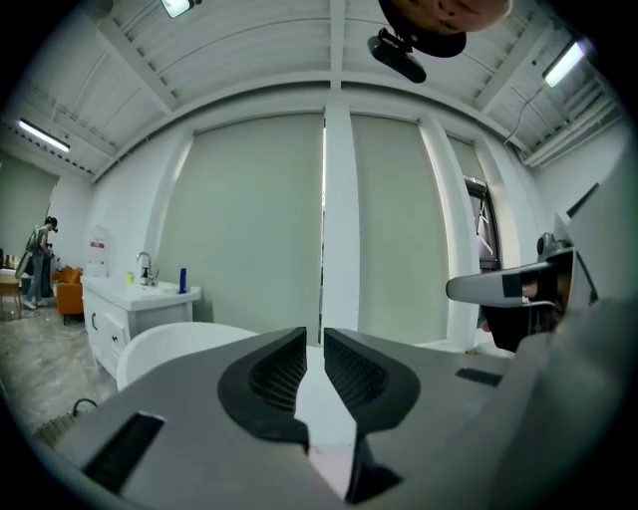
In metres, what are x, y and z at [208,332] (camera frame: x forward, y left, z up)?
(0.661, 0.598, -0.417)

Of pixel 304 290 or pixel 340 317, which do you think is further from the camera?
pixel 304 290

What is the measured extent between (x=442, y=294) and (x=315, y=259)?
1036 mm

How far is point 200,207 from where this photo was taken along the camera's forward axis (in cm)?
107.6

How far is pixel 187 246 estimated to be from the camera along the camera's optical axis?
103.4 centimetres

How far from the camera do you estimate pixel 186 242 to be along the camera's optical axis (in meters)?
1.039

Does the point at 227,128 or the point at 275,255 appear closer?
the point at 275,255

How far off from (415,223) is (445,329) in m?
0.905

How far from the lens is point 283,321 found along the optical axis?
95.1 cm

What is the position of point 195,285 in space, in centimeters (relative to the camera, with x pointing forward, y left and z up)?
(99.1, 97.5, -23.6)

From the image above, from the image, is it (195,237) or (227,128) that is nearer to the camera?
(195,237)

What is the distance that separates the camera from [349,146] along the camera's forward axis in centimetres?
97.6

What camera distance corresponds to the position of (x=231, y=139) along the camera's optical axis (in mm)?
1169

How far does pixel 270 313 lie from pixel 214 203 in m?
0.994

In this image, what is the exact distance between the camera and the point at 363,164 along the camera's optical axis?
43.55 inches

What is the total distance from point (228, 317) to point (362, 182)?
56.29 inches

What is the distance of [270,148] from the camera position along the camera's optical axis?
3.709 ft

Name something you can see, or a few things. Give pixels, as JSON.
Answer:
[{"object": "white counter", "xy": [139, 293]}]
